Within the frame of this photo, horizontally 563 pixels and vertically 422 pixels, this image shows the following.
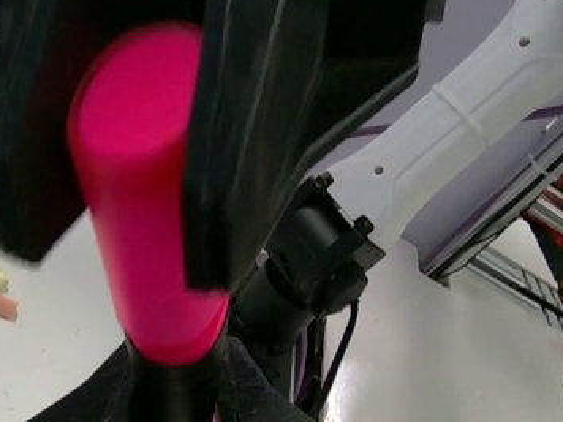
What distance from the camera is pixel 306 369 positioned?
546mm

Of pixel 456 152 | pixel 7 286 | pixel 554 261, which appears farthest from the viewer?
pixel 554 261

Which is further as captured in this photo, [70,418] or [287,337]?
[287,337]

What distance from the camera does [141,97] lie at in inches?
2.40

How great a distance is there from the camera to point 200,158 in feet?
0.18

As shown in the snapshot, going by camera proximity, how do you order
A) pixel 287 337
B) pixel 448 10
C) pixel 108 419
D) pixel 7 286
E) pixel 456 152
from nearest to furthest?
pixel 108 419, pixel 7 286, pixel 456 152, pixel 287 337, pixel 448 10

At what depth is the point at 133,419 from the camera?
0.287 feet

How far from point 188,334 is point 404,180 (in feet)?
1.26

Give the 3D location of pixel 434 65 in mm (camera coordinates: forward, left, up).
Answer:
(717, -163, 156)

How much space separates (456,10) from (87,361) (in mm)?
519

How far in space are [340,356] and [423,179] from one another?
0.602ft

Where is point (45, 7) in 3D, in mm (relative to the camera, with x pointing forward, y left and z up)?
(61, 23, 20)

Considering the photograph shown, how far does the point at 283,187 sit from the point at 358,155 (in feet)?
1.31

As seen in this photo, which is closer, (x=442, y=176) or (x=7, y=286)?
(x=7, y=286)

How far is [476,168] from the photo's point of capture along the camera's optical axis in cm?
79.4

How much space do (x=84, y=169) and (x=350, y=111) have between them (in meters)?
0.05

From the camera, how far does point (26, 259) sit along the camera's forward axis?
2.39 inches

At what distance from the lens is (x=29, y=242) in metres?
0.06

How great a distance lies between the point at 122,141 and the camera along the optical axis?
0.06m

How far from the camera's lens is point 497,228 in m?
0.81

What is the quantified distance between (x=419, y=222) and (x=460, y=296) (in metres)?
0.12

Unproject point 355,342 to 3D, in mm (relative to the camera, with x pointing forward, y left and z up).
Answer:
(629, -74, -133)

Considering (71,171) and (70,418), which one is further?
(70,418)
